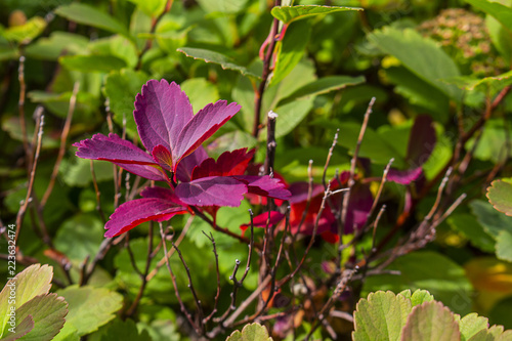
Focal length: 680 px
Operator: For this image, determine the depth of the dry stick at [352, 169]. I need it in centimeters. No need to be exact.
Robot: 29 centimeters
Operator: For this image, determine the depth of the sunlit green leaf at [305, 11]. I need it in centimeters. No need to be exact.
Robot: 27 centimeters
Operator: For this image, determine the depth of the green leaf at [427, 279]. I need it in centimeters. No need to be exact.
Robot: 35 centimeters
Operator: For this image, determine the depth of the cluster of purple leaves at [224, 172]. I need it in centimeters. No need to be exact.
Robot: 26 centimeters
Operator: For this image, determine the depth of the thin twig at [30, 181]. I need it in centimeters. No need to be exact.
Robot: 30 centimeters
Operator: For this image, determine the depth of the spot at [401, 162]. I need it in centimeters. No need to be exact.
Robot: 34 centimeters
